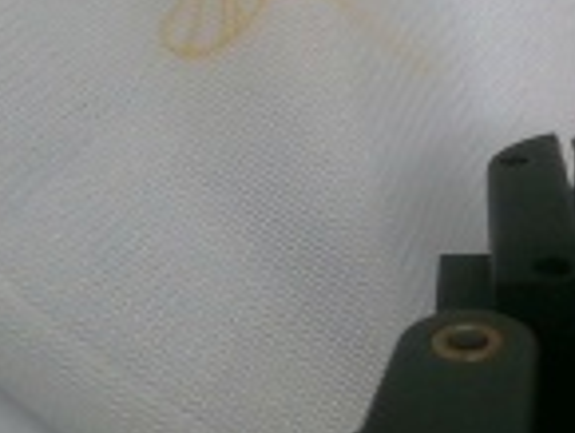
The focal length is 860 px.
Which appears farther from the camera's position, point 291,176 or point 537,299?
point 291,176

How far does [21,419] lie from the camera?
11.4 centimetres

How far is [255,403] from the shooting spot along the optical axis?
0.11m

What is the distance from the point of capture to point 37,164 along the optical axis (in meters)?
0.12

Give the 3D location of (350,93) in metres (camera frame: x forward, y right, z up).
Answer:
(0.121, 0.009, 0.017)

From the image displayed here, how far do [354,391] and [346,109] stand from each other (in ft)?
0.12

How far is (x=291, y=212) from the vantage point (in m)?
0.12

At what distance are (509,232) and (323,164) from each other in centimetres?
4.2

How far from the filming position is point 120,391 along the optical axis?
4.52 inches

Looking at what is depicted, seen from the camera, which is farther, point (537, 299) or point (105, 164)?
point (105, 164)

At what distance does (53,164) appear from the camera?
12.1cm

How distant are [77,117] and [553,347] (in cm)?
7.2

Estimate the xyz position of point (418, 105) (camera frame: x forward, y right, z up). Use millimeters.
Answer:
(121, 18, 16)

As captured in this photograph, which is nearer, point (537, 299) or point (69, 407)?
point (537, 299)

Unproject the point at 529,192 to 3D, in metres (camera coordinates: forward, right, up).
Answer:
(0.088, 0.025, 0.003)

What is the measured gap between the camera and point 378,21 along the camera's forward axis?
123 mm

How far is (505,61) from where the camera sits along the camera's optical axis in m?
0.12

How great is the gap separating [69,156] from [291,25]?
0.03 meters

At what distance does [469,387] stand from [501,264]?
16 millimetres

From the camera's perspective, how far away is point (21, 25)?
0.408ft

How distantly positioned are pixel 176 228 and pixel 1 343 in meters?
0.02
